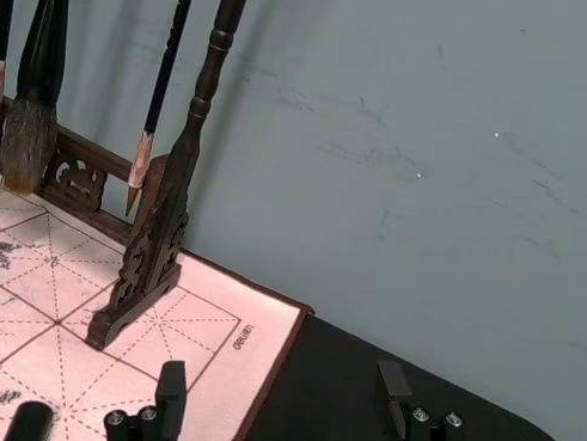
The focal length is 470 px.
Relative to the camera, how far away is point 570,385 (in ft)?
1.344

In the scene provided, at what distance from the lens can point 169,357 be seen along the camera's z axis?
0.310 meters

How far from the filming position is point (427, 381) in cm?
39.8

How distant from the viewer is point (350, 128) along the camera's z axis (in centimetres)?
38.1

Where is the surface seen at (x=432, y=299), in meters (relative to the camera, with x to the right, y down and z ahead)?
(0.118, 0.067, 0.409)

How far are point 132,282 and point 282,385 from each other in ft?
0.415

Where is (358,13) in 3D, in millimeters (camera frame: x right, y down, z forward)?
(48, -155, 357)

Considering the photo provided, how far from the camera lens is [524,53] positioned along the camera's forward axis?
0.346 meters

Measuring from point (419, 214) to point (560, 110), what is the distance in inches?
4.84

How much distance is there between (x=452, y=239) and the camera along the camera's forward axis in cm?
39.2

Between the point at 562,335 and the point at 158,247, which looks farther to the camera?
the point at 562,335

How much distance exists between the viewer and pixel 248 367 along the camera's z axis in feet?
1.090

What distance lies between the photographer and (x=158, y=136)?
1.351 feet

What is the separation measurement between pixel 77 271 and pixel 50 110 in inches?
4.91

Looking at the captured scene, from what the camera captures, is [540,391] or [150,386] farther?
[540,391]

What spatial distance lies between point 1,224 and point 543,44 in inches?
16.82

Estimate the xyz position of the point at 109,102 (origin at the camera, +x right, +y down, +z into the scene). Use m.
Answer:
(-0.165, -0.107, 0.413)

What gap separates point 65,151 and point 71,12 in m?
0.159

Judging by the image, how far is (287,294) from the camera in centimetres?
42.8

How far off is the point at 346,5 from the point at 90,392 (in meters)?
0.319

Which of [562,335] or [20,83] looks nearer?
[20,83]
